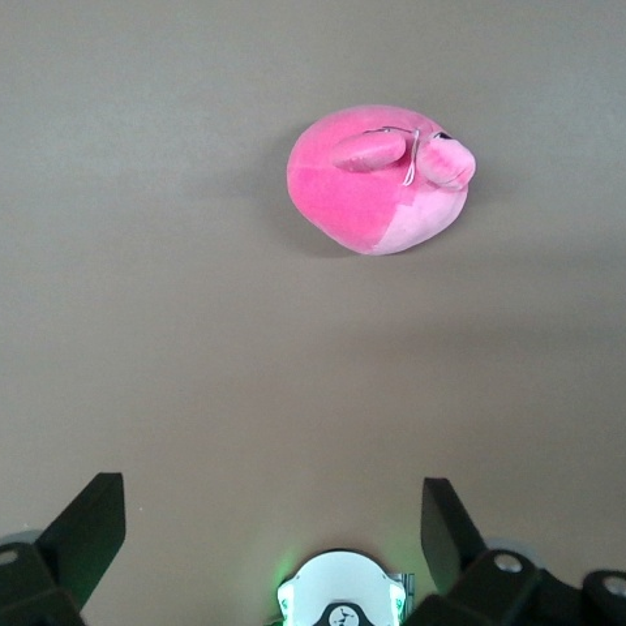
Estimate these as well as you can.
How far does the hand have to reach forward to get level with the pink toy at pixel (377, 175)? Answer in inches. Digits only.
15.0
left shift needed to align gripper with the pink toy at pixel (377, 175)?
No
